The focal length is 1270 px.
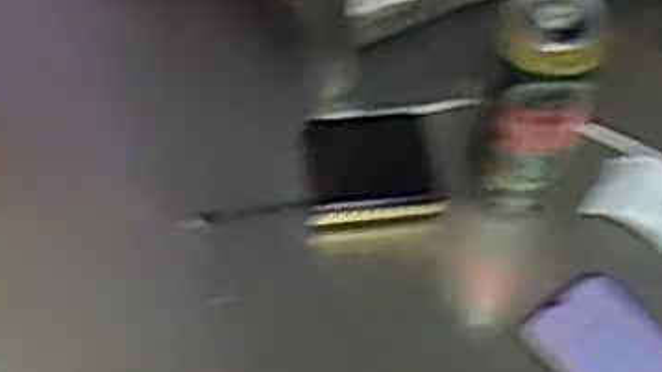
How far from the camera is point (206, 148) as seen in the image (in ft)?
3.59

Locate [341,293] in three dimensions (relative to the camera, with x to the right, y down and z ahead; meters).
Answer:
(0.007, 0.070, 0.827)

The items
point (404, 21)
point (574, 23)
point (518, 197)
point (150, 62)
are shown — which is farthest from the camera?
point (150, 62)

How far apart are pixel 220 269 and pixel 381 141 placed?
158 millimetres

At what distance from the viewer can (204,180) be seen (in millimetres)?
1103

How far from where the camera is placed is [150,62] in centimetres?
108.1

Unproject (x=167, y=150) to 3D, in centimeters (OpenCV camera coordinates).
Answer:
(-14.2, -3.0, 110.0)

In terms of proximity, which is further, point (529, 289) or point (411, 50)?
point (411, 50)

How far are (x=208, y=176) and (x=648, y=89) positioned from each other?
393 mm

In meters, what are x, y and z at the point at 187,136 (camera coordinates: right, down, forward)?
(-0.123, -0.043, 1.092)

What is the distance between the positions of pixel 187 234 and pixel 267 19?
27.5cm

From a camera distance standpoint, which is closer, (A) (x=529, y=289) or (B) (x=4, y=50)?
(A) (x=529, y=289)

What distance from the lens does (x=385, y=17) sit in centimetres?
93.8

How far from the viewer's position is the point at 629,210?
85.9 centimetres

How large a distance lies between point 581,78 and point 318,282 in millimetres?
218

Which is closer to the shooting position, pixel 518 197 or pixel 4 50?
pixel 518 197

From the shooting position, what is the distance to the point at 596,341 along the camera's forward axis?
31.69 inches

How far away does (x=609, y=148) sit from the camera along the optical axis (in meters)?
0.90

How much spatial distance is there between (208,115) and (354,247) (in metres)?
0.28

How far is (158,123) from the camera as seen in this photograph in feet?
3.58

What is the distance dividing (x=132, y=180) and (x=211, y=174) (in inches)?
2.74

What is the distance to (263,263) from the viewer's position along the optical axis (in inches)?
32.12

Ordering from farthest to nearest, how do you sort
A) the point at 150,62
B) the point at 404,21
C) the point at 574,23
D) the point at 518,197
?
the point at 150,62, the point at 404,21, the point at 518,197, the point at 574,23
